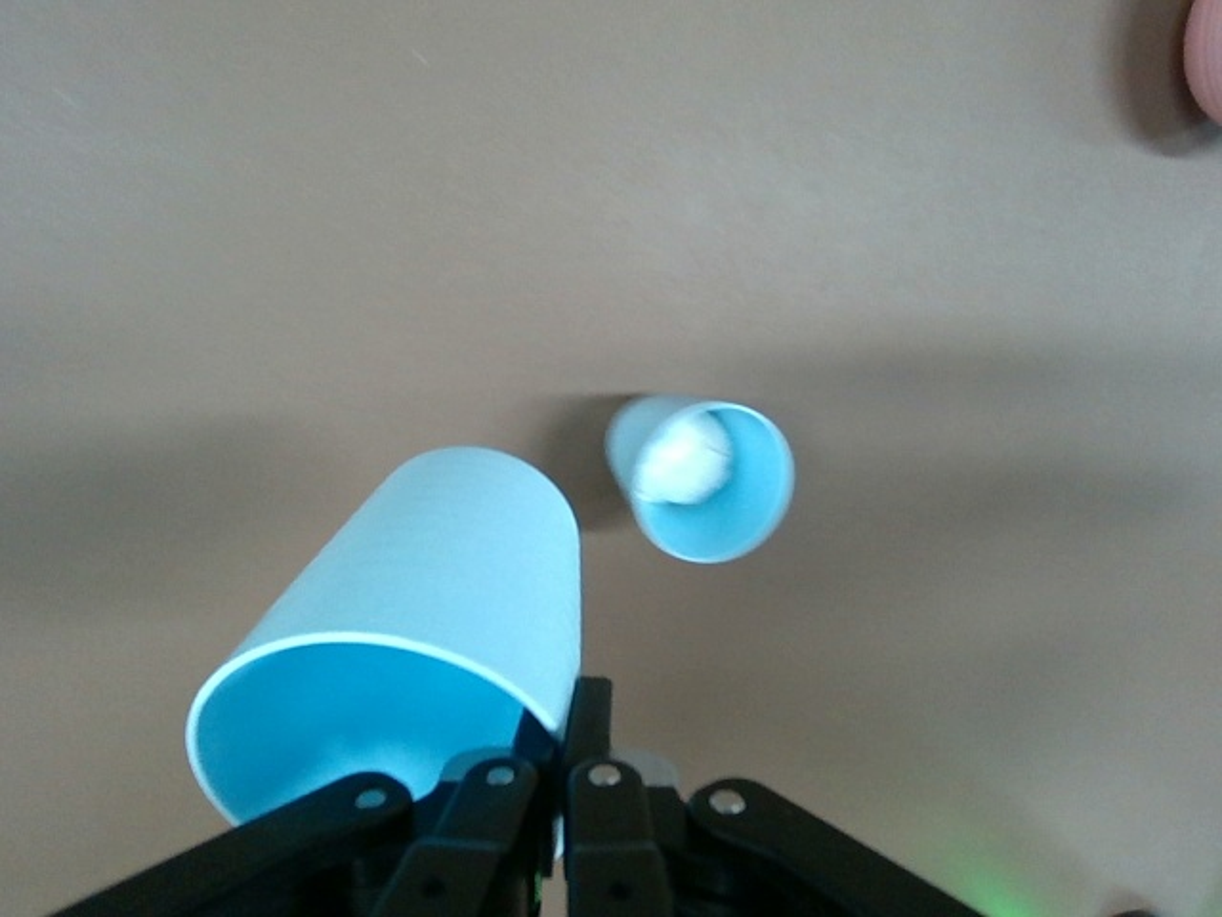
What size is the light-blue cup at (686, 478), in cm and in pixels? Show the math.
Physical size ≈ 9.0 cm
Edge pixels: (612, 469), (790, 492)
Apparent size = sqrt((790 - 612)^2 + (492 - 469)^2) = 179 px
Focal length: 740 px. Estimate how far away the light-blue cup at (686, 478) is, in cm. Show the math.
Distance from the camera = focal length * physical size / apparent size = 740 * 9.0 / 179 = 37.2 cm
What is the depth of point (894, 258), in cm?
42.4
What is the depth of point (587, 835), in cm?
10.1
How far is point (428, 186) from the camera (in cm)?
34.7
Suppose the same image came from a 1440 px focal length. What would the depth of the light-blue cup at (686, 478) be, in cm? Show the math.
Distance from the camera = focal length * physical size / apparent size = 1440 * 9.0 / 179 = 72.4 cm
